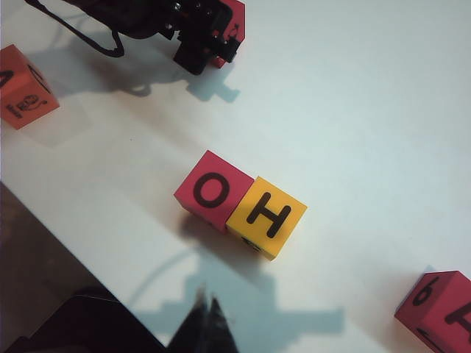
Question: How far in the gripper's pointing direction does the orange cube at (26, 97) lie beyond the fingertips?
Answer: 25.7cm

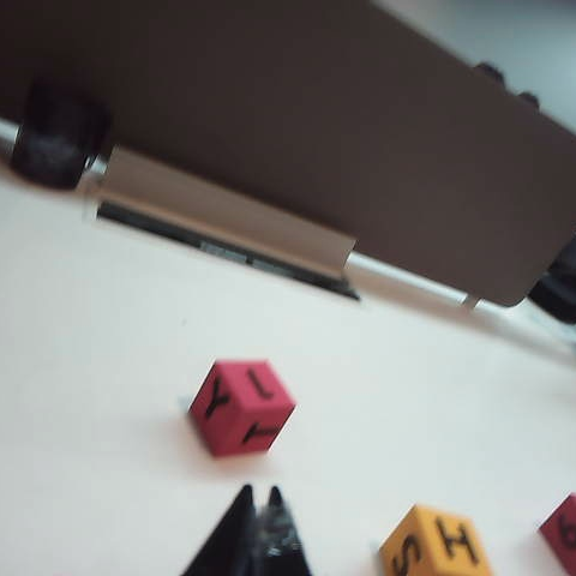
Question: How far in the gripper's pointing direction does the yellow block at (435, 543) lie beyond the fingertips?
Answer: 17.2cm

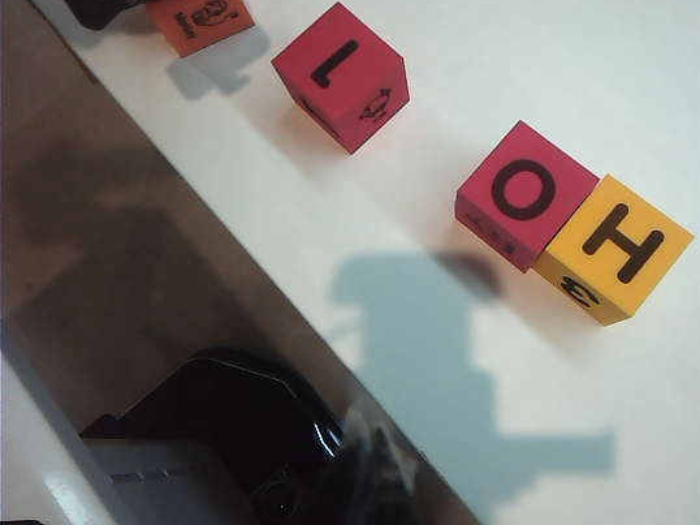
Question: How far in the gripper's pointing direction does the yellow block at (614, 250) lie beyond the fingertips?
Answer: 16.7cm

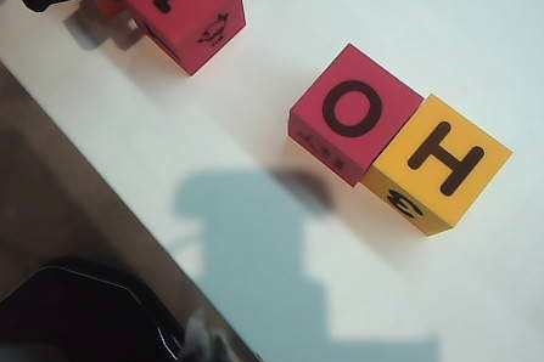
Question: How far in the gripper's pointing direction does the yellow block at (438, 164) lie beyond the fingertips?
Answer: 16.8cm

